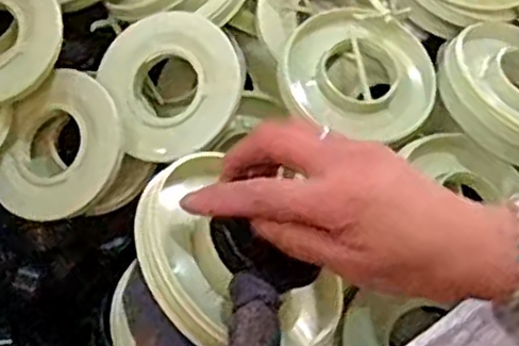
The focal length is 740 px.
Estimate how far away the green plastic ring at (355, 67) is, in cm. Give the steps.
Opposite edges: (277, 74), (435, 74)
Physical span ≈ 13.7 cm
Span in pixels = 435 − 277 = 158 px
Depth = focal length × physical span ÷ span in pixels = 740 × 13.7 ÷ 158 = 64.2 cm
